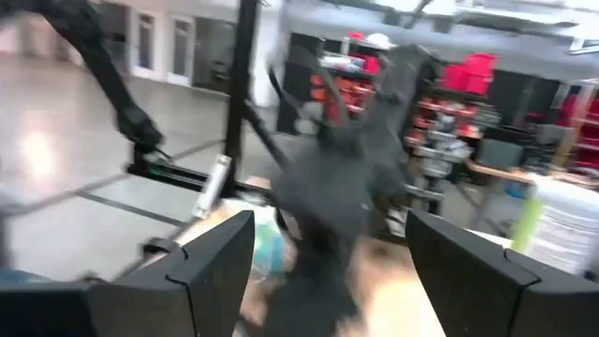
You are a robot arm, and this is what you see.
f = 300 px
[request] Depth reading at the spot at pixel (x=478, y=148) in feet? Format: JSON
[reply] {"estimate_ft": 6.8}
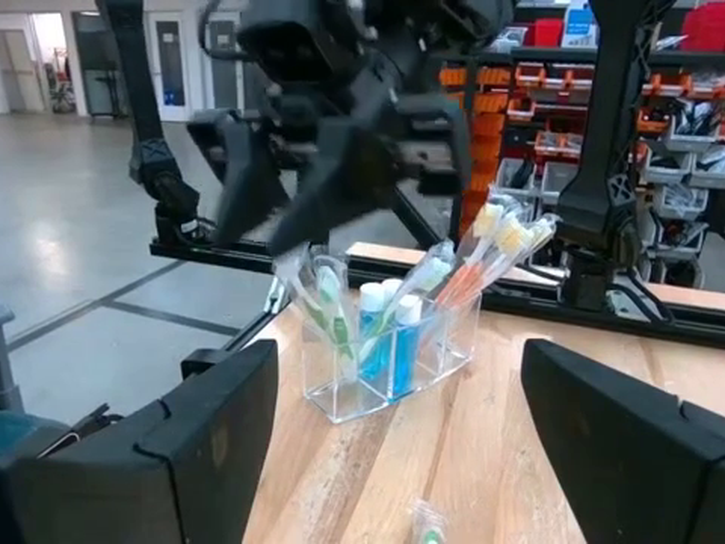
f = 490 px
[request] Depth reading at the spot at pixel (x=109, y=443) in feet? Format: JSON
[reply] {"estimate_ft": 0.2}
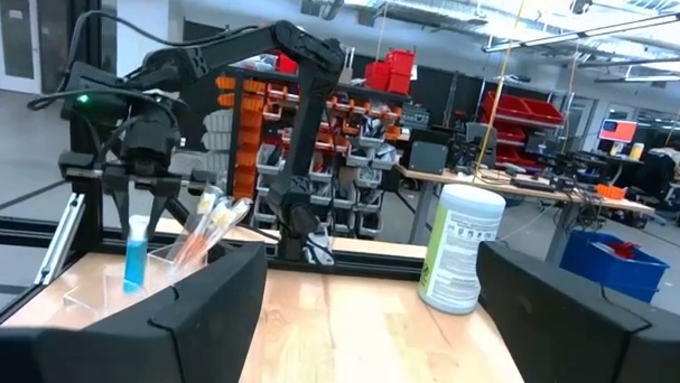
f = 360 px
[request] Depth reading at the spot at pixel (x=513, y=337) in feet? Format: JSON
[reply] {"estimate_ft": 0.3}
